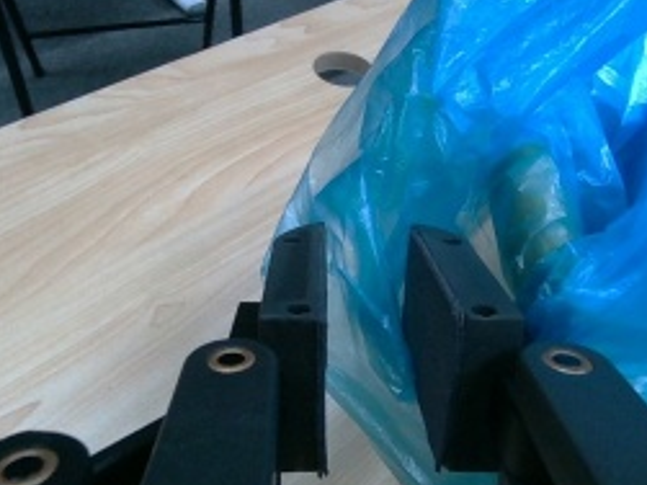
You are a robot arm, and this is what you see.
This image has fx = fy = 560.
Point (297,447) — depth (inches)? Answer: About 3.2 inches from the camera.
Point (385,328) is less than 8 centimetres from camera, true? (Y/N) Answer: N
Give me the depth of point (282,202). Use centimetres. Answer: That's 35.5 centimetres.
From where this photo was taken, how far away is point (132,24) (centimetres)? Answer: 136.2 centimetres from the camera.
